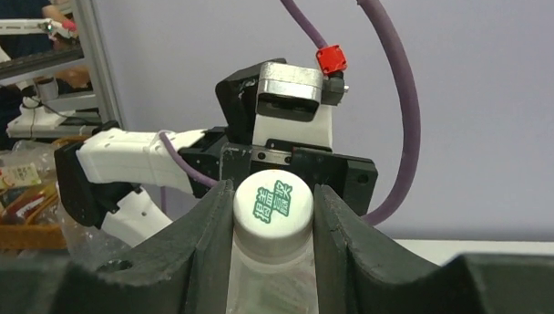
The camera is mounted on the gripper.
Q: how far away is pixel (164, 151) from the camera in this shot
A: Somewhere near 0.446 m.
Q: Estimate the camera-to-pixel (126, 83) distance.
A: The depth is 0.717 m.
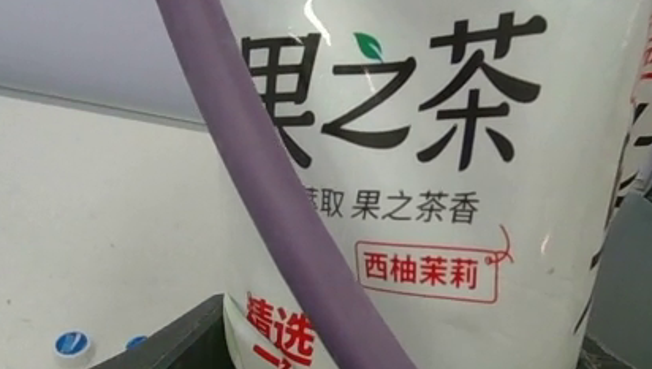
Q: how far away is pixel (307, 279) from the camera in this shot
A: Somewhere near 0.085 m.
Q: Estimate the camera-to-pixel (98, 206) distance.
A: The depth is 0.752 m.
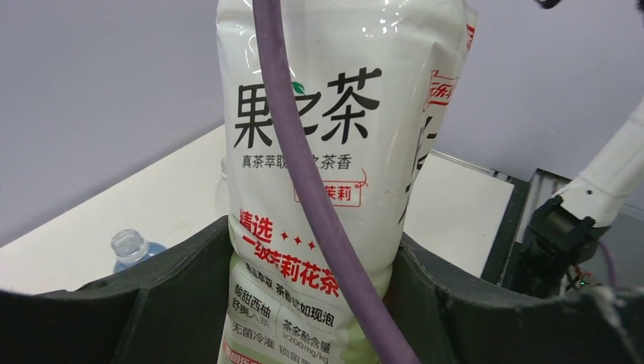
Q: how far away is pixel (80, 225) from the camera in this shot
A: Somewhere near 0.605 m.
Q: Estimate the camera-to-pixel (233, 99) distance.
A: The depth is 0.101 m.
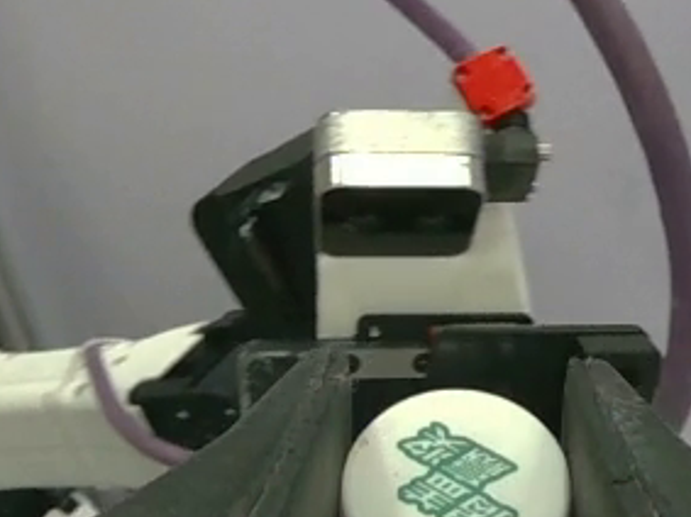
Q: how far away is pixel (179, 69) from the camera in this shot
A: Somewhere near 0.689 m.
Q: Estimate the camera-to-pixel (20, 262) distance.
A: The depth is 0.778 m.
